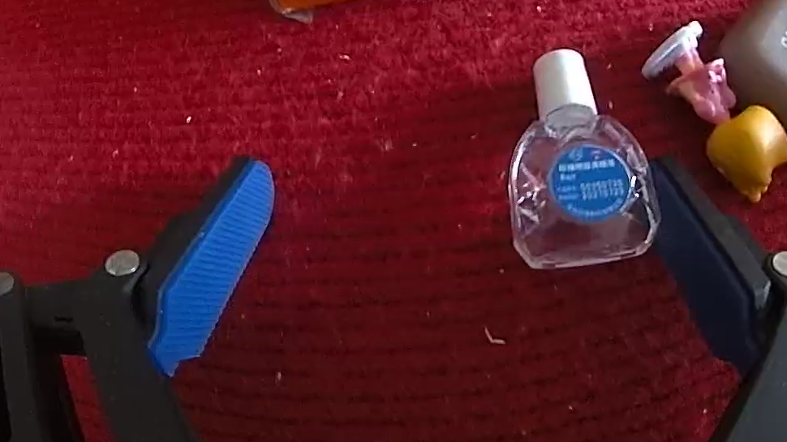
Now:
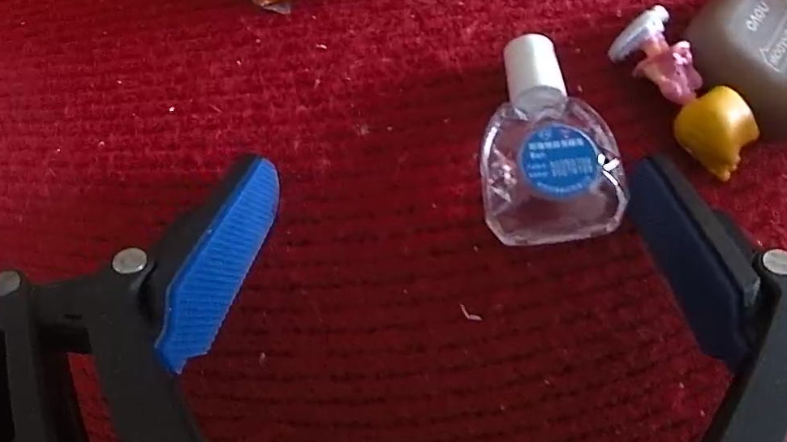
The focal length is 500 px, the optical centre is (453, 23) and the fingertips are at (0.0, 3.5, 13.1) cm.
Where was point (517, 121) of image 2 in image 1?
[546, 139]
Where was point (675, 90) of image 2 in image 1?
[709, 109]
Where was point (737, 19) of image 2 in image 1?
[771, 35]
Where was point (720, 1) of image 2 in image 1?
[753, 15]
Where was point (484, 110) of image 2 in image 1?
[513, 126]
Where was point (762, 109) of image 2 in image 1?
out of view
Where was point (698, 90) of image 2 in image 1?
[731, 109]
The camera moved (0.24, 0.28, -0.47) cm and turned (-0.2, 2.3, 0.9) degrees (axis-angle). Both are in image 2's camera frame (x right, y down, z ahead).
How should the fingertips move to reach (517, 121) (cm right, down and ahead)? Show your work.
In image 1: (546, 139)
Lens distortion: too large to triangulate
Depth by eye ≈ 11.7 cm
Right of the camera = (x - centre x) × depth / focal length = (517 - 453) × 11.7 / 500 = 1.5 cm
Down from the camera = (y - centre y) × depth / focal length = (121 - 23) × 11.7 / 500 = 2.3 cm
From the fingertips = (right, down, depth) - fingertips = (1.5, 2.3, 11.7) - (0.0, 3.5, 13.1) = (1.5, -1.2, -1.4) cm
Between the fingers? maybe
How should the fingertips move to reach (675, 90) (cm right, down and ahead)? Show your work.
In image 1: (709, 109)
Lens distortion: too large to triangulate
Depth by eye ≈ 12.3 cm
Right of the camera ≈ 5.9 cm
Down from the camera ≈ 1.8 cm
From the fingertips = (right, down, depth) - fingertips = (5.9, 1.8, 12.3) - (0.0, 3.5, 13.1) = (5.9, -1.7, -0.8) cm
Between the fingers? no
